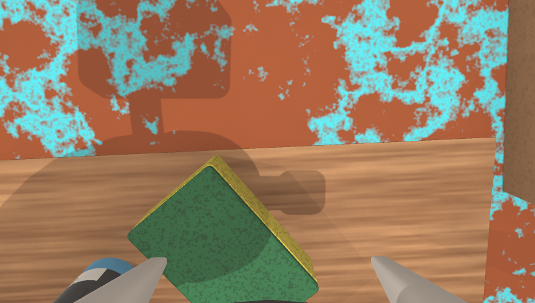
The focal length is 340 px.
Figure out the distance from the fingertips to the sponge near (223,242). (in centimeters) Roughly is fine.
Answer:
approximately 8 cm
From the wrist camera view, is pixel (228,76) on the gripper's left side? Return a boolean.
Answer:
true
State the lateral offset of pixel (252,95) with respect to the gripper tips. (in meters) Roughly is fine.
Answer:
0.01 m left
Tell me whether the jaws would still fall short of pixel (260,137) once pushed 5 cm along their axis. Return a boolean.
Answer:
true
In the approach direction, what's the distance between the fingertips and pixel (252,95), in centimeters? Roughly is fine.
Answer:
approximately 11 cm
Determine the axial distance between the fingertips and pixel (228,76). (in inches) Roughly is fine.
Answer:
approximately 4 in
